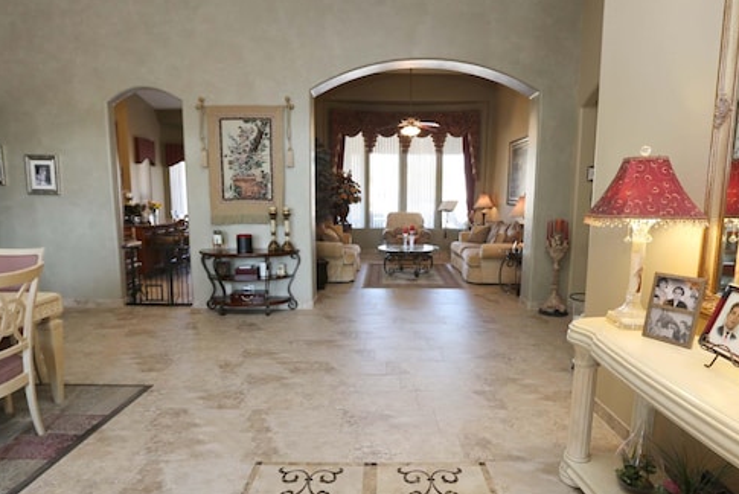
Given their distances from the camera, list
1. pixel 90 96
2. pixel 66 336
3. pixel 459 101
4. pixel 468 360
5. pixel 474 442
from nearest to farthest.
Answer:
pixel 474 442 → pixel 468 360 → pixel 66 336 → pixel 90 96 → pixel 459 101

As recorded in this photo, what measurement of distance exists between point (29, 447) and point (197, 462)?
3.33 ft

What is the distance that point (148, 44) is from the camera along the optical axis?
571cm

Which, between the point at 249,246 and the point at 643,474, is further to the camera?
the point at 249,246

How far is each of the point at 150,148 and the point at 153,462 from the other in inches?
346

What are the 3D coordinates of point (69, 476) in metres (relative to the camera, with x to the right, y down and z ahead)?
(-1.52, 1.16, 2.45)

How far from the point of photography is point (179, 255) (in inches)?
362

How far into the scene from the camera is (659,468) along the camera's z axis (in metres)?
2.30

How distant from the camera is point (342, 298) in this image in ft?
21.4

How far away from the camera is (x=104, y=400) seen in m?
3.35

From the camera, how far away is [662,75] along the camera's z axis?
2450mm

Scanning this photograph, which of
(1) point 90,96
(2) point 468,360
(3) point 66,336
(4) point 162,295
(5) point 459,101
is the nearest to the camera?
(2) point 468,360

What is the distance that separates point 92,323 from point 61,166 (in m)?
2.01

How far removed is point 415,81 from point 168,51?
20.5 ft

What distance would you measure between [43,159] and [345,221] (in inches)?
234

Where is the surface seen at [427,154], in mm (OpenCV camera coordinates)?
(1359, -2130, 11322)

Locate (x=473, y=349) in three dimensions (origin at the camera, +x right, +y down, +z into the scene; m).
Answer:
(0.95, 0.94, 4.34)

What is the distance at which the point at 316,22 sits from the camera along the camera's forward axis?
560 cm

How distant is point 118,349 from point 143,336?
0.42 meters

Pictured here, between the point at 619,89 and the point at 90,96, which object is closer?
the point at 619,89

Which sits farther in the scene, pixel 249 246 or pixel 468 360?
pixel 249 246

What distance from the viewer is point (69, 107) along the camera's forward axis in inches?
231

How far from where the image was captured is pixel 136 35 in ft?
18.7
